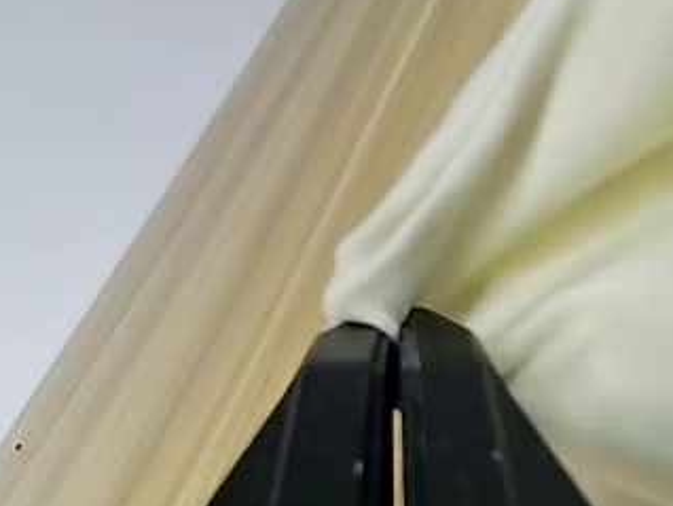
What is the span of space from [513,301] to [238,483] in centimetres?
5.4

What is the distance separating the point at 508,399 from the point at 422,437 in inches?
0.49

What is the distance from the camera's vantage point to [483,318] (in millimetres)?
100

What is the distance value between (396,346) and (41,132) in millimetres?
677

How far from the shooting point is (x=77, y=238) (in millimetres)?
689

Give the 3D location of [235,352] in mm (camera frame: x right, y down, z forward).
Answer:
(-54, 54, 349)

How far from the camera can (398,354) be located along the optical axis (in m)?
0.083

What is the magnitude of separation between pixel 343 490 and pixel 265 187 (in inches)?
16.66

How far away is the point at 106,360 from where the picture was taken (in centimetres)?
54.2

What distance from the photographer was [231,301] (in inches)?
15.48

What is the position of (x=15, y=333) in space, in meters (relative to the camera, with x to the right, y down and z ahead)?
(-0.317, 0.080, 0.662)

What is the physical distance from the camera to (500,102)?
9.2 centimetres

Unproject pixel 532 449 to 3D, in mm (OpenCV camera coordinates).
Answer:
(20, 20, 65)

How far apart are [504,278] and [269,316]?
0.826 feet

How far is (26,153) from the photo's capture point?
665mm

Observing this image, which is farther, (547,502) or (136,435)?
(136,435)

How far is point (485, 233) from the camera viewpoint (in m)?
0.094

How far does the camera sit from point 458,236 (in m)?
0.092

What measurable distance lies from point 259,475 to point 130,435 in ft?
1.224
